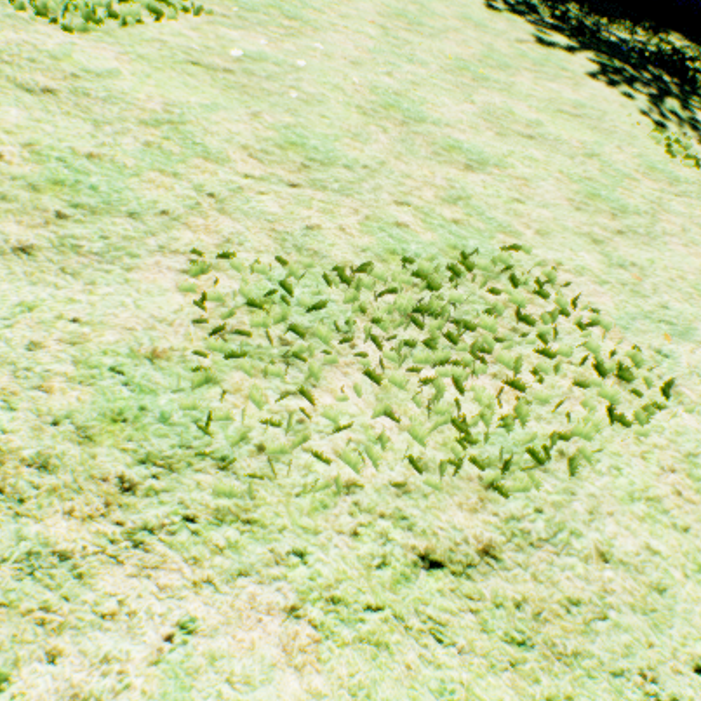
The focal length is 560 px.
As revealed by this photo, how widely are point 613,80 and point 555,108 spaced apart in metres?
2.82

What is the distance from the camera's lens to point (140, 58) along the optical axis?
4.10 m

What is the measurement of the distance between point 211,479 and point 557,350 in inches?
72.5

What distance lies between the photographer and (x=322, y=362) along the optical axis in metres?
2.54

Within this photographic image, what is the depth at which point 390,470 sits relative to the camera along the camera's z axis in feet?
7.37

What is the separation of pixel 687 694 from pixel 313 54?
531 centimetres

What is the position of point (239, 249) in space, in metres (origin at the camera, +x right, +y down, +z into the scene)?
(-0.57, -0.53, 2.92)

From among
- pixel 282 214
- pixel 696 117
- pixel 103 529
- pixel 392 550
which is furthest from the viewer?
pixel 696 117

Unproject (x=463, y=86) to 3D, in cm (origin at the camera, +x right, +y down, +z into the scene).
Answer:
(121, -283, 565)

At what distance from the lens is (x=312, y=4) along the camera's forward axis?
615 cm

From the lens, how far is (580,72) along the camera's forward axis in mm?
7536

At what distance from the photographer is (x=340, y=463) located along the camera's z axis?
2213 millimetres

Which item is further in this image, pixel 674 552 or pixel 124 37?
pixel 124 37

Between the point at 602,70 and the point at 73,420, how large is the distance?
912cm

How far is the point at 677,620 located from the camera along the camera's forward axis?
2098 mm

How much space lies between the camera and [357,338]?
2699 mm

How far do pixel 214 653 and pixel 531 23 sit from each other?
10393 mm

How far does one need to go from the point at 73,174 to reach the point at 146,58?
1683mm

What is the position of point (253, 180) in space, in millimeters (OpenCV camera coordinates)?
(-582, -1050, 3396)

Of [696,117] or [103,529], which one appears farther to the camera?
[696,117]

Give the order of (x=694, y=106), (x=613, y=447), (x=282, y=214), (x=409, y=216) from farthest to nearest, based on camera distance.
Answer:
(x=694, y=106), (x=409, y=216), (x=282, y=214), (x=613, y=447)

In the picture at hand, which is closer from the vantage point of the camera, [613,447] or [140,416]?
[140,416]

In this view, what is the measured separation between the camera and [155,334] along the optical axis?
2.42m
